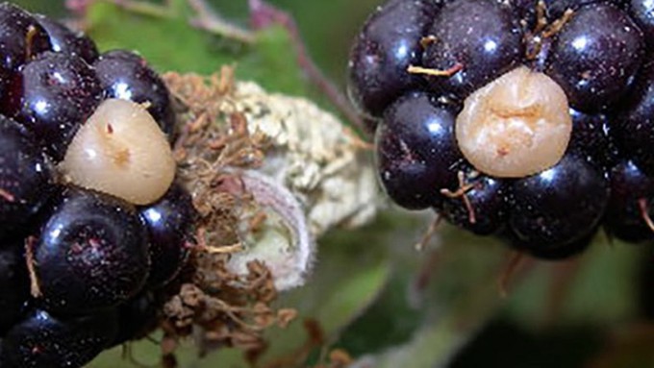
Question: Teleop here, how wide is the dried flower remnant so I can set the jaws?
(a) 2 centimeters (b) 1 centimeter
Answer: b

